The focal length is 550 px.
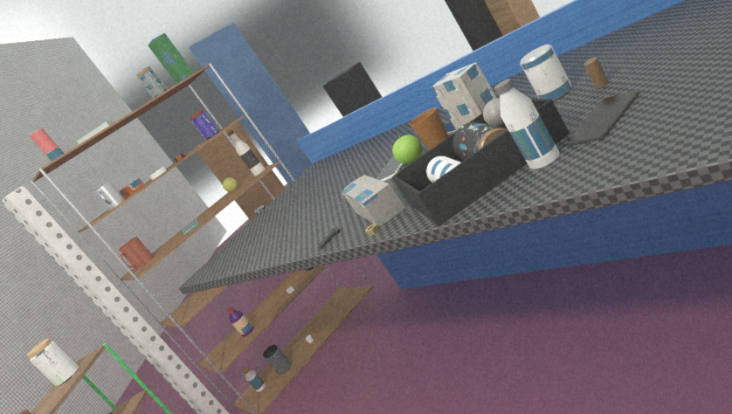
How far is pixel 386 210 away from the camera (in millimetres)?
1182

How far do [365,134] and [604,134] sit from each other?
1227mm

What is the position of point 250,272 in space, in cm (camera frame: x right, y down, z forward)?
(-31.4, 17.7, 148.6)

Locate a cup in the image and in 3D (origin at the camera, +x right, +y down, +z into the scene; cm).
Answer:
(430, 127), at (16.0, -19.7, 136.0)

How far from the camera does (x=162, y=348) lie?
7.272 ft

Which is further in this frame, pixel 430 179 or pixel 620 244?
pixel 620 244

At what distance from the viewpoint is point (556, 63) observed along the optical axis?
46.78 inches

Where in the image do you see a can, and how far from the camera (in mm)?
(546, 73), 1187 mm

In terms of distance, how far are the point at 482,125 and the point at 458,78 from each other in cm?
17.5

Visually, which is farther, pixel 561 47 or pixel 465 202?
pixel 561 47

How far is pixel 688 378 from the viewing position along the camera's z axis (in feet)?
4.239

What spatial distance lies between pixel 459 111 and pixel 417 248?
1107 mm

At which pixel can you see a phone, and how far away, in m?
(603, 118), 0.965 m

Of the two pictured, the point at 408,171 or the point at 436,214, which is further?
the point at 408,171

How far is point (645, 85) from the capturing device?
1002mm

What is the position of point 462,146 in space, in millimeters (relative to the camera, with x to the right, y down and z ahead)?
(194, -122, 1098)

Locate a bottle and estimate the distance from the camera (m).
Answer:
(526, 126), 0.935 m

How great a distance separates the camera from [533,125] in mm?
935

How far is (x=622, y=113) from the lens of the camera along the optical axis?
3.102 ft

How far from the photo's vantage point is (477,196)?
1.006 meters

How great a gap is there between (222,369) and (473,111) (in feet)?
5.179
